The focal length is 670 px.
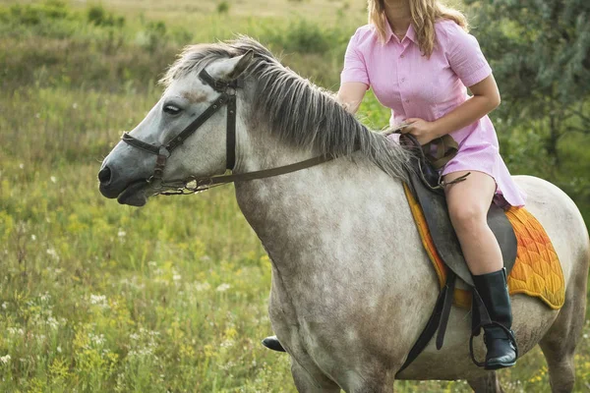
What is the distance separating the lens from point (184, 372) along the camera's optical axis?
4941mm

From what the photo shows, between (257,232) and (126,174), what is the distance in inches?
26.8

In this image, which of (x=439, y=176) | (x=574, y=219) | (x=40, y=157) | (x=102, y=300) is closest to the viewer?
(x=439, y=176)

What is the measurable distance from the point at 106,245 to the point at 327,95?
15.5 ft

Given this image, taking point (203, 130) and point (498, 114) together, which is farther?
point (498, 114)

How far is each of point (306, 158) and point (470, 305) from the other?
1.21 meters

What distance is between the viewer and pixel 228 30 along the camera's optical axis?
1997 cm

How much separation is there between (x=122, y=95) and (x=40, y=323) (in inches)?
331

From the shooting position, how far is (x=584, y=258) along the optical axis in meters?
4.37

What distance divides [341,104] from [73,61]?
12.2 m

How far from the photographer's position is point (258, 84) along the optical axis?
10.3 feet

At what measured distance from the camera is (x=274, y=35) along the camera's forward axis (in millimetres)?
19062

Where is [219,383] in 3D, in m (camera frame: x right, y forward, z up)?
(-0.55, 4.89, -1.37)

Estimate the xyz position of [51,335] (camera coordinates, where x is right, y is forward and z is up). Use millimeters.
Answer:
(-1809, 4961, -1034)

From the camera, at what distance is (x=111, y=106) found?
38.7 ft

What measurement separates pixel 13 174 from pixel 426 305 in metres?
6.88

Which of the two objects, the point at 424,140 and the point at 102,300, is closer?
the point at 424,140

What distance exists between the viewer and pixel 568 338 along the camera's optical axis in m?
4.39

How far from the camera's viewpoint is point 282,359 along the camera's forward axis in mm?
5246

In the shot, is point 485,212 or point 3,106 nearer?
point 485,212

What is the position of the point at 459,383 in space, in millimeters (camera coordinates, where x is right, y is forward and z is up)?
(1422, 5762, -1617)

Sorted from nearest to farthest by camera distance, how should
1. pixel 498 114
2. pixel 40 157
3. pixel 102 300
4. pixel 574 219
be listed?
pixel 574 219 < pixel 102 300 < pixel 40 157 < pixel 498 114

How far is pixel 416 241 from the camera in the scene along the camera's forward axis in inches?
133
